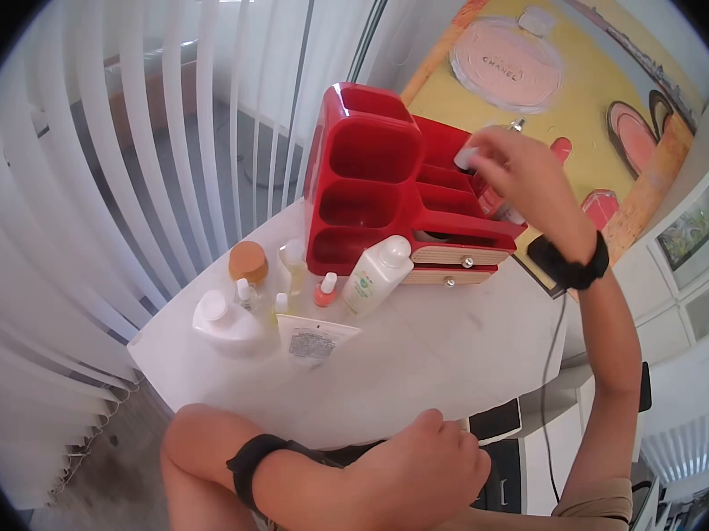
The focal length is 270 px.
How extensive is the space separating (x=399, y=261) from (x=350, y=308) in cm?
12.9

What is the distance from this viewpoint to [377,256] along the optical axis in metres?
0.311

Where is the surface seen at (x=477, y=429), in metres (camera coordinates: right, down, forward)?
(0.298, 0.394, 0.519)

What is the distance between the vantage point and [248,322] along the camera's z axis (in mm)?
245

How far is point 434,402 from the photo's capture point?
380mm

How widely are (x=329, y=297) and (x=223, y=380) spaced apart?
0.635ft

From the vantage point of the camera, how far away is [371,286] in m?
0.332

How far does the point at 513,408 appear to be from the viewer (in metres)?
0.562

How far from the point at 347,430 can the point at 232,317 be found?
8.76 inches

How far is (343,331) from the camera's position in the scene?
0.242 m

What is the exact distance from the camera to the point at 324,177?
1.035ft

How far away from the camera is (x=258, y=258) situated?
0.352 meters

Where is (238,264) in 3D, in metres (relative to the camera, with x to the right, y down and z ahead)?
(-0.158, -0.002, 0.346)

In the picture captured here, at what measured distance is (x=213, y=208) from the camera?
722 mm

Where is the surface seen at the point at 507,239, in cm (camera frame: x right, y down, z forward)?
(27.4, -5.0, 43.1)
